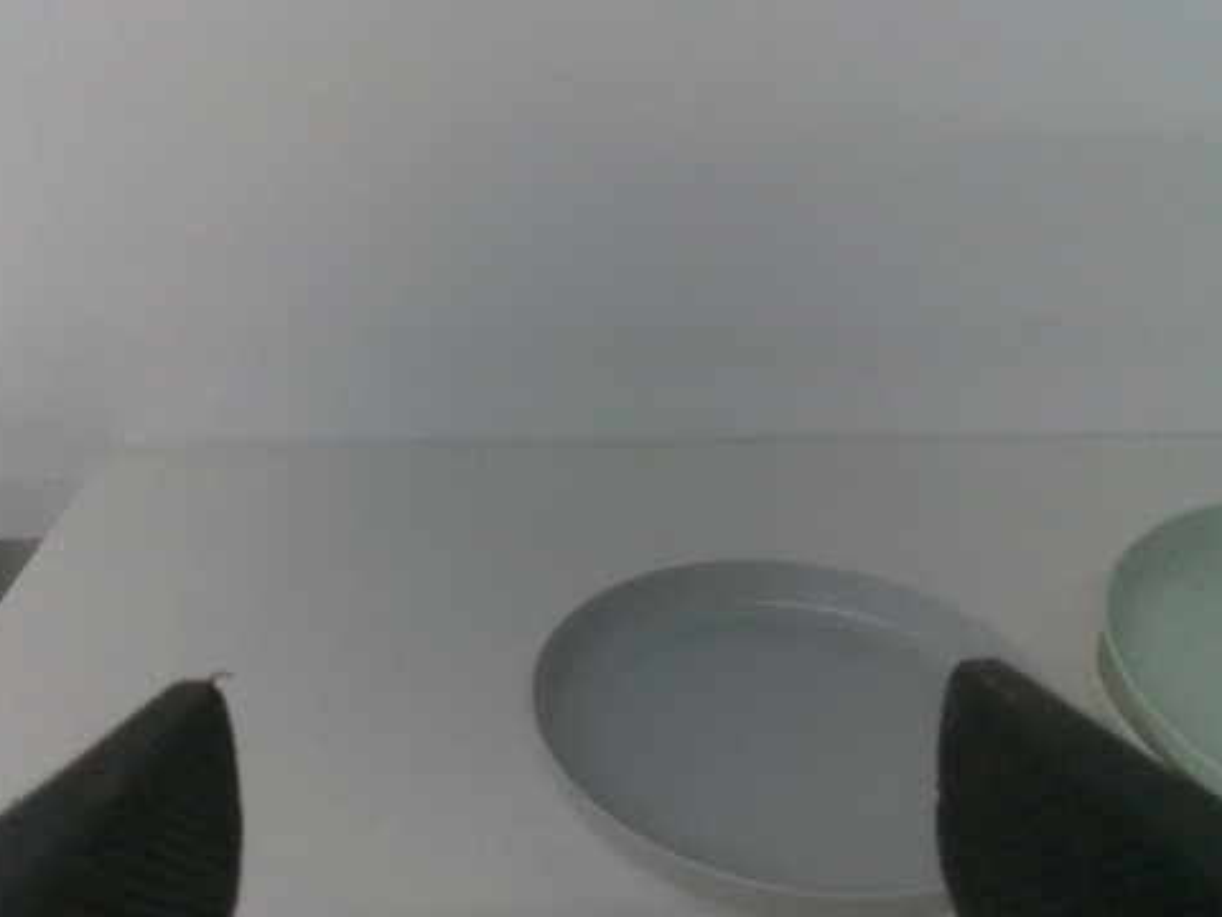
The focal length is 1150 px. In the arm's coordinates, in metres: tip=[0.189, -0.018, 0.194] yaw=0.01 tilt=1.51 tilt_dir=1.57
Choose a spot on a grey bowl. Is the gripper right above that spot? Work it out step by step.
Grey bowl: at (782, 727)
Where the gripper would land: below the picture
Gap right in the picture ≈ 0.082 m
Gap up in the picture ≈ 0.229 m
Picture right, in the arm's axes = (cos(yaw), sin(yaw)) = (cos(0.01), sin(0.01)) = (1.000, 0.010)
Picture up, in the arm's axes = (-sin(yaw), cos(yaw)) = (-0.010, 1.000)
Move = gap right × picture right + gap up × picture up = 0.082 × (1.000, 0.010) + 0.229 × (-0.010, 1.000) = (0.080, 0.230) m
Target = tip + move = (0.189, -0.018) + (0.080, 0.230) = (0.269, 0.212) m
Distance to move = √(0.080² + 0.230²) = 0.244 m
Lined up (within 0.02 m)? 0.244 ≥ 0.02, so no
